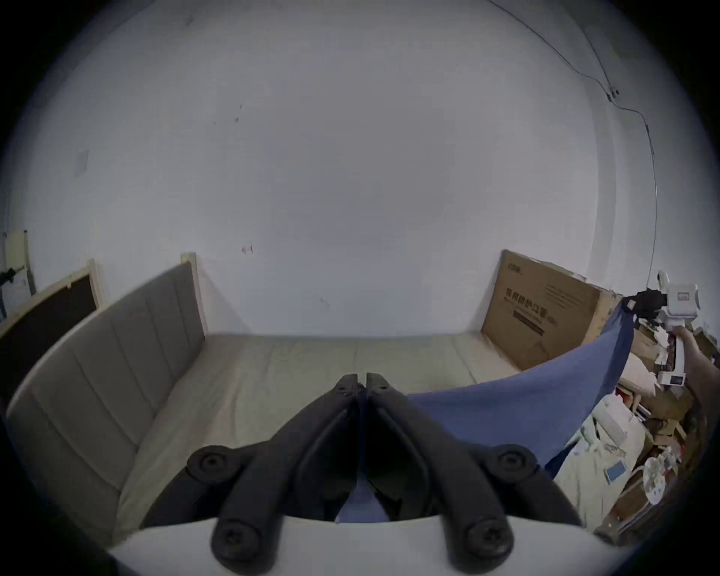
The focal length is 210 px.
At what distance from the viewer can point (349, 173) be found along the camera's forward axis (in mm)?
749

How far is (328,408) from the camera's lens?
7.8cm

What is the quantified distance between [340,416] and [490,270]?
119.3cm

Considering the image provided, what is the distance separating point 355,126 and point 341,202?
1.060 feet

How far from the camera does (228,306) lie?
2.789ft

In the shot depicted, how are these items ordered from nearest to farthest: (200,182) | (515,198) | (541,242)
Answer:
1. (200,182)
2. (515,198)
3. (541,242)

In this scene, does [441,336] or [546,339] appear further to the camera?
[441,336]

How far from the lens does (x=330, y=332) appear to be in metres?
0.979

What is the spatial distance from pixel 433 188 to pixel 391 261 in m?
0.373

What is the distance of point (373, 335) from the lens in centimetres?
101.9

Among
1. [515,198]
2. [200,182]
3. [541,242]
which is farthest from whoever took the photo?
[541,242]

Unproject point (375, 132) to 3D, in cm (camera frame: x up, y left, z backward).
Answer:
(62.1, -6.0, -69.8)

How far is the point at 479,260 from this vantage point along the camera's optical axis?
0.984m

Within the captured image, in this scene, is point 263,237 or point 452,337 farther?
point 452,337

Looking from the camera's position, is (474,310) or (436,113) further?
(474,310)

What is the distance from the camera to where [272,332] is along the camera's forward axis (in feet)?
3.043

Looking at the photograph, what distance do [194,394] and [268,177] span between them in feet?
2.707

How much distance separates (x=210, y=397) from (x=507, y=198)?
1.546 m

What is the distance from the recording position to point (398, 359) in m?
0.858

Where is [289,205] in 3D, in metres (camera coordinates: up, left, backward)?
(0.323, 0.273, -0.755)

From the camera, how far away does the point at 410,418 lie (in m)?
0.069

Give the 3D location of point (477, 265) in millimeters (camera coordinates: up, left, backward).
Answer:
(123, -606, -994)

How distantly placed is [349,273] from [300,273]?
7.97 inches
